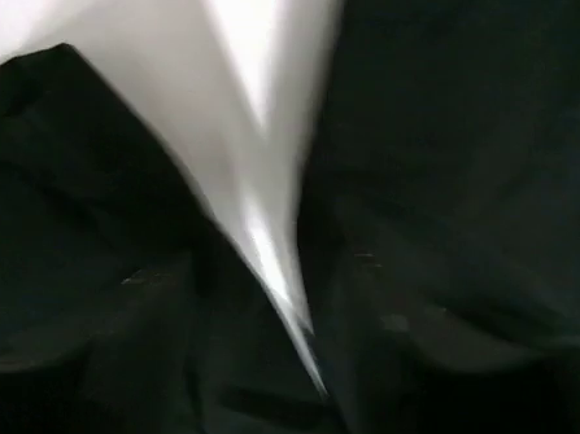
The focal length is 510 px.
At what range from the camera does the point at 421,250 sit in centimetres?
19.2

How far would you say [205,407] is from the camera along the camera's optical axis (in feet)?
0.661

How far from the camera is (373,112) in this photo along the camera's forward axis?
0.547 feet

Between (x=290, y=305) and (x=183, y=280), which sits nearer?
(x=183, y=280)

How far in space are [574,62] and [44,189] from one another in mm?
183

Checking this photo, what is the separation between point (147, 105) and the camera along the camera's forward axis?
0.514 ft

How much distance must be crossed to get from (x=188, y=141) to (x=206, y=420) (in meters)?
0.112

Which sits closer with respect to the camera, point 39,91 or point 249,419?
point 39,91

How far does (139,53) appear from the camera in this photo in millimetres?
151

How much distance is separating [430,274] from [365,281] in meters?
0.094

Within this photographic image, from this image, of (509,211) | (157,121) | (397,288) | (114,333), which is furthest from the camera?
(509,211)

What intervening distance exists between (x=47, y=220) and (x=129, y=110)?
45 mm

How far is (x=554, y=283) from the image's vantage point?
20.7 centimetres

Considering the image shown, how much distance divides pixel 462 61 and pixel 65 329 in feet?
0.475

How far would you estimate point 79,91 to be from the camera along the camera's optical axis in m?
0.149

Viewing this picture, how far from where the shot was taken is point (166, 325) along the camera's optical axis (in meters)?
0.111

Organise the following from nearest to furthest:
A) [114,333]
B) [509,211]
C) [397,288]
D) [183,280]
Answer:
[114,333] < [397,288] < [183,280] < [509,211]

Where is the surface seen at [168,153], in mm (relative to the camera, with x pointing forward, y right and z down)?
(161, -39, -20)

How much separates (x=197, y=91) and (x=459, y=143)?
0.301 feet

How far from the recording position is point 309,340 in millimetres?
201

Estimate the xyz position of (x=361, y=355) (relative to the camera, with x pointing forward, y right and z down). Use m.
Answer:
(0.113, 0.016, 0.031)

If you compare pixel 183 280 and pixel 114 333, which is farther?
pixel 183 280

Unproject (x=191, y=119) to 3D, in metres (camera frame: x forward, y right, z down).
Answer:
(0.161, -0.031, -0.031)
